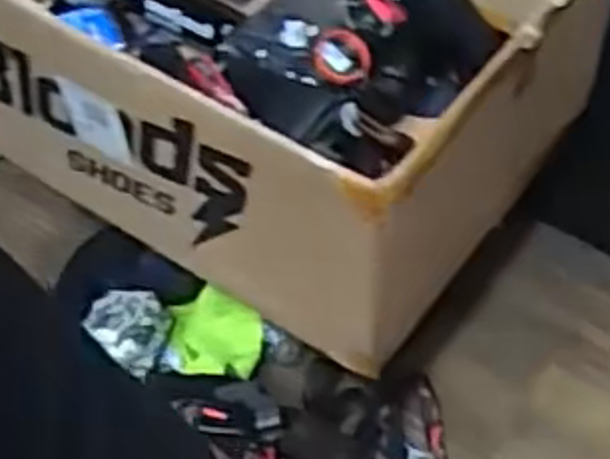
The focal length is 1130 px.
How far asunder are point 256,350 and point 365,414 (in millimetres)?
187

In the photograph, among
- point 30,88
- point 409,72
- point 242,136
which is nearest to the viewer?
point 242,136

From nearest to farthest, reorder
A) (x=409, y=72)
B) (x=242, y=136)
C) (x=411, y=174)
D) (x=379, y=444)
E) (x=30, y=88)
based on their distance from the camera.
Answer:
(x=411, y=174) → (x=242, y=136) → (x=30, y=88) → (x=409, y=72) → (x=379, y=444)

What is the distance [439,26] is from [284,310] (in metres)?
0.444

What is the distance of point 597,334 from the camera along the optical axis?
65.67 inches

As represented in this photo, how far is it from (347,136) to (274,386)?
0.486m

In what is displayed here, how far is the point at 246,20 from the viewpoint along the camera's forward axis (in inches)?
56.52

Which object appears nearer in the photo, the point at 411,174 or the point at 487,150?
the point at 411,174

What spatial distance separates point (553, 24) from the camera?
1068 mm

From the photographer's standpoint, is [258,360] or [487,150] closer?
[487,150]

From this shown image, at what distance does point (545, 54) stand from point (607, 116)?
741 millimetres

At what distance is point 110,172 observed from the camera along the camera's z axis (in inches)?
49.83

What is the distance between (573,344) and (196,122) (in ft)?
2.756

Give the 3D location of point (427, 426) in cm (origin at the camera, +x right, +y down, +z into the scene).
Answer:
(17.8, 28.4, 163.8)

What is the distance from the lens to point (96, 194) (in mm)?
1316

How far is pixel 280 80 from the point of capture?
1402mm

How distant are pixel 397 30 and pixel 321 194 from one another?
49.5cm

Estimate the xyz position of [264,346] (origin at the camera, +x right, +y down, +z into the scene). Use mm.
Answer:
(-58, 170, 1685)

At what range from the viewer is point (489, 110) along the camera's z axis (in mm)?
1103

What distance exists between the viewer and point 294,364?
1.674 meters

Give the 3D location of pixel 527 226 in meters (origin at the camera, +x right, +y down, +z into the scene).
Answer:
(0.379, -0.004, 1.897)

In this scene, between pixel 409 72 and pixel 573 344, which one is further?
pixel 573 344

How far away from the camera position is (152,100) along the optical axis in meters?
1.079
